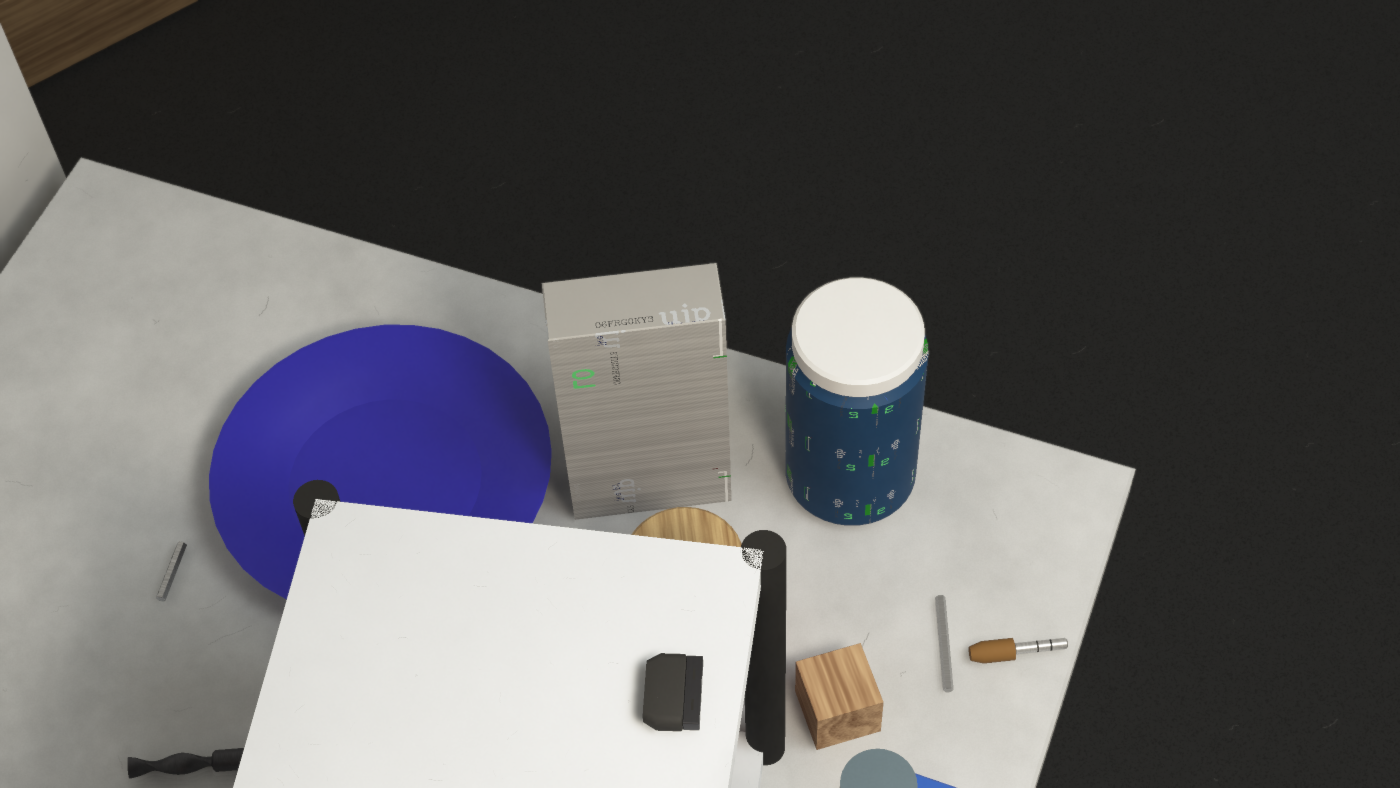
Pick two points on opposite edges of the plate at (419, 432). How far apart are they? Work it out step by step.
Physical span ≈ 19.7 cm
Endpoints: (210, 498), (535, 397)
Span in pixels = √((535 − 210)² + (498 − 397)²) = 340 px
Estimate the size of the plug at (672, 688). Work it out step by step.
Physical span ≈ 3.4 cm
Endpoints: (670, 730), (675, 654)
Span in pixels = √((675 − 670)² + (730 − 654)²) = 76 px
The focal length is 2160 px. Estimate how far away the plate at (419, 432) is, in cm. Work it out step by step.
Depth = focal length × physical span / span in pixels = 2160 × 19.7 / 340 = 125.2 cm
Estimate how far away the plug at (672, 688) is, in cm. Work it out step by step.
Depth = focal length × physical span / span in pixels = 2160 × 3.4 / 76 = 96.6 cm
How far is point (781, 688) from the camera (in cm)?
110.0
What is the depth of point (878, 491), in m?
1.217
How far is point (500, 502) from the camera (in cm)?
125.4
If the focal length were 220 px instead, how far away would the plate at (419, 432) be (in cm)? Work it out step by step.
Depth = focal length × physical span / span in pixels = 220 × 19.7 / 340 = 12.7 cm
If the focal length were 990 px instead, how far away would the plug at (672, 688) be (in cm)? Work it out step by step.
Depth = focal length × physical span / span in pixels = 990 × 3.4 / 76 = 44.3 cm
